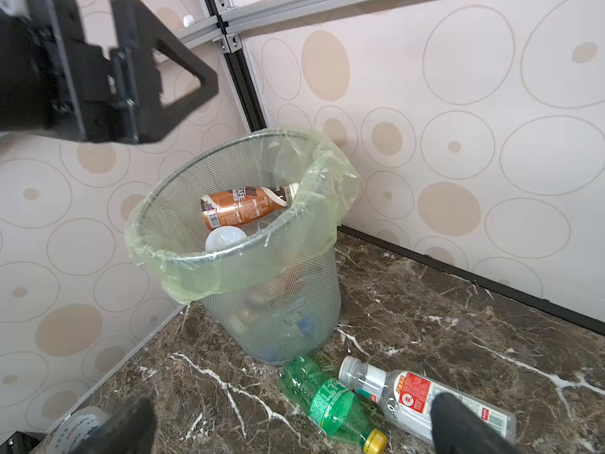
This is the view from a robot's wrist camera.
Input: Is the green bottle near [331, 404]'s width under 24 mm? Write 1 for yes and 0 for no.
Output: 0
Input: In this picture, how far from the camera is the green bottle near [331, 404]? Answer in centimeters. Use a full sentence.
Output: Seen from the camera, the green bottle near [331, 404] lies at a depth of 36.9 cm.
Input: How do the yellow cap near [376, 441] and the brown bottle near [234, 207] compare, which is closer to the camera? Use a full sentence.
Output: Looking at the yellow cap near [376, 441] and the brown bottle near [234, 207], the camera sits closer to the yellow cap.
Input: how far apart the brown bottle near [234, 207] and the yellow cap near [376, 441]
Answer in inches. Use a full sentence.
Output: The brown bottle near [234, 207] and the yellow cap near [376, 441] are 14.0 in apart.
